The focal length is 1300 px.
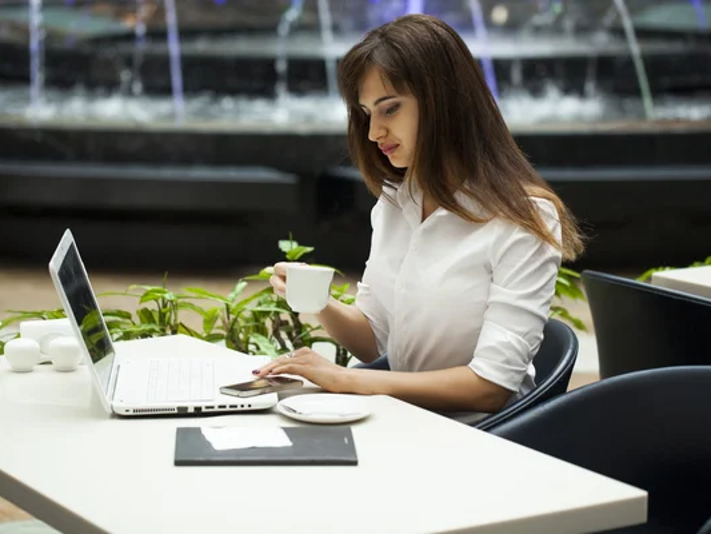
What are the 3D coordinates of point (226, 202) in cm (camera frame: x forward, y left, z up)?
(646, 65, 32)

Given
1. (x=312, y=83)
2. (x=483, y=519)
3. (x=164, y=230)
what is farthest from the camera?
(x=312, y=83)

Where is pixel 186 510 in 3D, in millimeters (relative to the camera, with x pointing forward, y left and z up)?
(1625, 213, -305)

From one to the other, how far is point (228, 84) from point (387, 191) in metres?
6.25

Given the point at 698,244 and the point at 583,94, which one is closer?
the point at 698,244

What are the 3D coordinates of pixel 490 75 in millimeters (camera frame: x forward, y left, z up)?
(8723, -906, 1288)

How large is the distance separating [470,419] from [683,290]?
1031 mm

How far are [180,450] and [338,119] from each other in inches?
247

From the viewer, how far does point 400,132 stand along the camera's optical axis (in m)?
2.42

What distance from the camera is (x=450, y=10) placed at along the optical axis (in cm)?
1005

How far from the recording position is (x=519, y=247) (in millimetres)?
2351

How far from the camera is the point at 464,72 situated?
2.38 meters

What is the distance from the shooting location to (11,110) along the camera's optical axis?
825 centimetres

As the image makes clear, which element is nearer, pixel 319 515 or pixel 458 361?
pixel 319 515

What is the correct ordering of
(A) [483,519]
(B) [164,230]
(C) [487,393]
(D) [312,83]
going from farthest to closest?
(D) [312,83], (B) [164,230], (C) [487,393], (A) [483,519]

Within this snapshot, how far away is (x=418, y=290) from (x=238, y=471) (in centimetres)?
79

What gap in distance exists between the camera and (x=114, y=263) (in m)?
6.73

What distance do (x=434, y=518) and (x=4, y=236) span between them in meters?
5.65

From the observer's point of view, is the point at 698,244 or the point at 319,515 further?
the point at 698,244

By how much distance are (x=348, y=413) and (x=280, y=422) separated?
109 millimetres

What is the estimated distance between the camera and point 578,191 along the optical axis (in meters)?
6.47

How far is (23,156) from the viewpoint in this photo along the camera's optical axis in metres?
6.88

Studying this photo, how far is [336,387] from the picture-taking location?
2211mm
